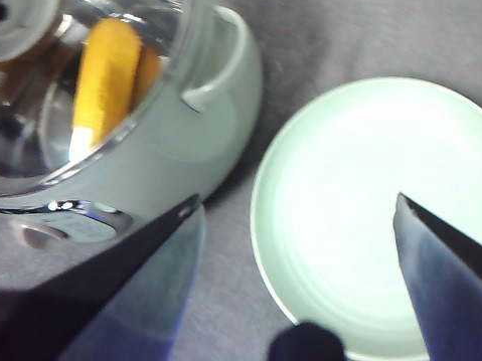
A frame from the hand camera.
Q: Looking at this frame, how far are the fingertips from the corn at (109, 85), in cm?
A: 29.9 centimeters.
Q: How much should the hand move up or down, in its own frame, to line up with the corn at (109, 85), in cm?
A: 4.0 centimeters down.
